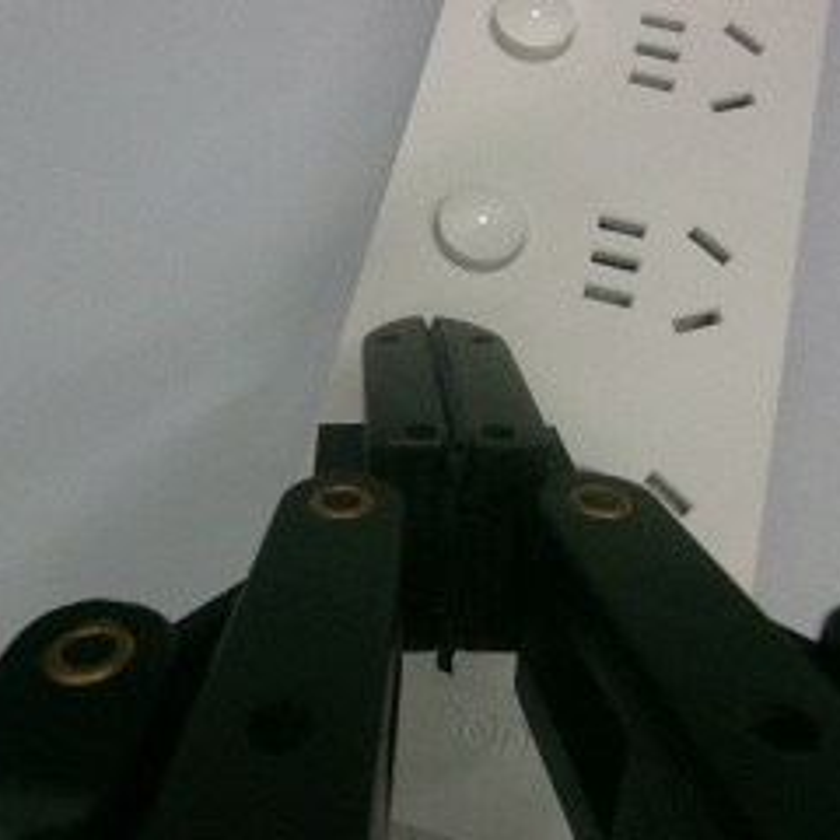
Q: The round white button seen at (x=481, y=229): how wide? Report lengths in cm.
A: 1.5
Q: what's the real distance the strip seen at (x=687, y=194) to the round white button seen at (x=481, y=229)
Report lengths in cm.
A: 3.6
